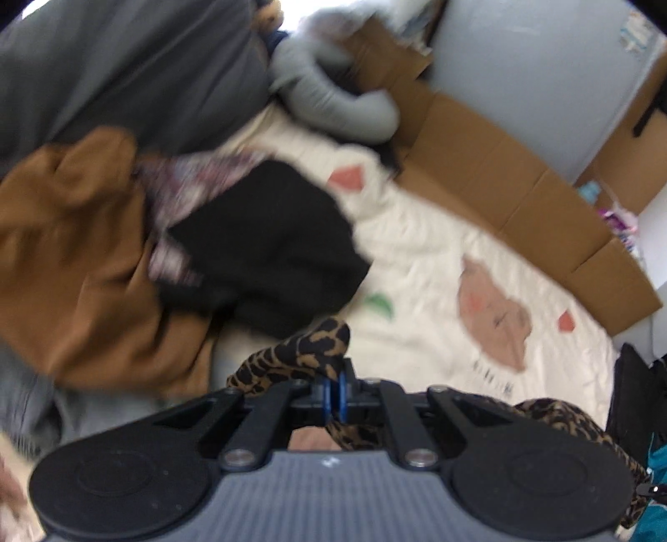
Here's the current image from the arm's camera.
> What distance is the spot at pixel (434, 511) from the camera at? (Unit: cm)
4.3 cm
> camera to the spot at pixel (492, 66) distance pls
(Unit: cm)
44.5 cm
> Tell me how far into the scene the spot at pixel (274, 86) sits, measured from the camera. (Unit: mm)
463 mm
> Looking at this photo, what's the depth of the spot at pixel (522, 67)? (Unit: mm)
406 mm
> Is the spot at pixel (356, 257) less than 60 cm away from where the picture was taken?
yes
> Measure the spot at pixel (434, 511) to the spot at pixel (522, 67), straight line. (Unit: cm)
69.1 cm
